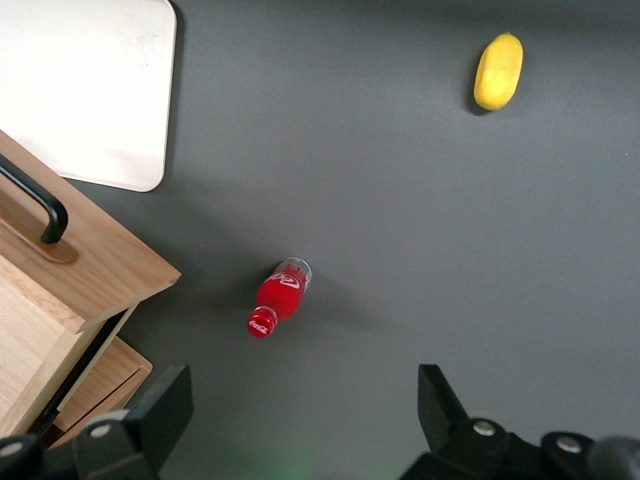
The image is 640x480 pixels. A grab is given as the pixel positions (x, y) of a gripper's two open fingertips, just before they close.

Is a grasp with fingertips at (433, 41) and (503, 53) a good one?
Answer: No

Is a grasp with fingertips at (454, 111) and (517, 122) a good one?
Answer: No

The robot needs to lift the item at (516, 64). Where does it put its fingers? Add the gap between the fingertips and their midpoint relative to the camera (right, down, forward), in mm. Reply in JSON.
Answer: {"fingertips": [[459, 69], [527, 82]], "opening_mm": 86, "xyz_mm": [213, -207, 482]}

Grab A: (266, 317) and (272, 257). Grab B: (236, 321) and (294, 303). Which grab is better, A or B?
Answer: B

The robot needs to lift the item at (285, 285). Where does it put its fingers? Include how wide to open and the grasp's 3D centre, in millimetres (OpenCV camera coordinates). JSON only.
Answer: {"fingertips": [[243, 290], [297, 327]], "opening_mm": 72, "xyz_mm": [-60, 76, 426]}

